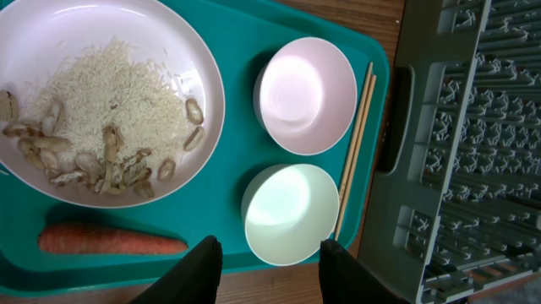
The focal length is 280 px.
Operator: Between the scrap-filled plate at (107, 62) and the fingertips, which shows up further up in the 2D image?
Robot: The scrap-filled plate at (107, 62)
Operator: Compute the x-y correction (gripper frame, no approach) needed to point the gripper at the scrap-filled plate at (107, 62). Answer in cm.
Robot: 14.0 centimetres left; 3.9 centimetres up
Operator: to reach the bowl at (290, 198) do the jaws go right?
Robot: Yes
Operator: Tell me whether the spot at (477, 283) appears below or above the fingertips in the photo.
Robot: Below
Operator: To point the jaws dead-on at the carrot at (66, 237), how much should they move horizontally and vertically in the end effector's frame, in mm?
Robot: 171 millimetres left; 92 millimetres down
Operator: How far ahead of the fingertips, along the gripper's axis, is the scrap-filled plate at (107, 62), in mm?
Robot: 173 millimetres
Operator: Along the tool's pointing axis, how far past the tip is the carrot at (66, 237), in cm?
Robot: 10.2 centimetres
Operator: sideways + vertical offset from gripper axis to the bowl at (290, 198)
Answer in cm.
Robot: 2.4 centimetres right; 13.2 centimetres down
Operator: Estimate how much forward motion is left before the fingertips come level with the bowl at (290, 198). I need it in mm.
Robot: 216 millimetres
